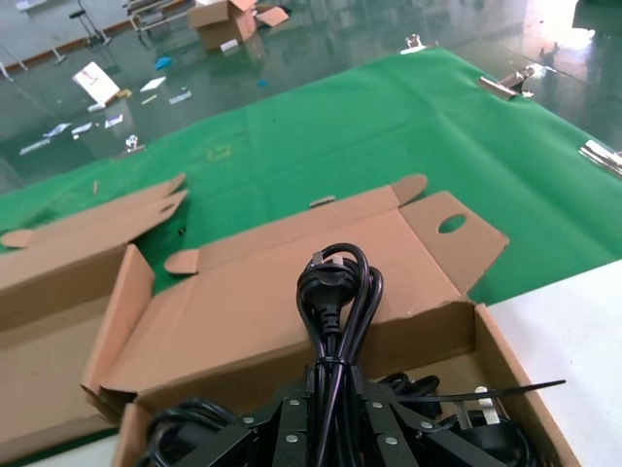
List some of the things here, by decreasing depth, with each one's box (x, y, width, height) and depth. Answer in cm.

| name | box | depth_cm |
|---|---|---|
| blue plastic scrap | [156, 56, 16, 15] | 440.6 |
| open cardboard box | [188, 0, 69, 50] | 381.4 |
| metal binder clip | [400, 33, 38, 21] | 74.0 |
| metal binder clip | [478, 66, 57, 34] | 53.2 |
| open cardboard box | [0, 175, 187, 288] | 43.2 |
| green cloth | [0, 49, 622, 255] | 41.3 |
| open cardboard box | [83, 175, 443, 292] | 29.6 |

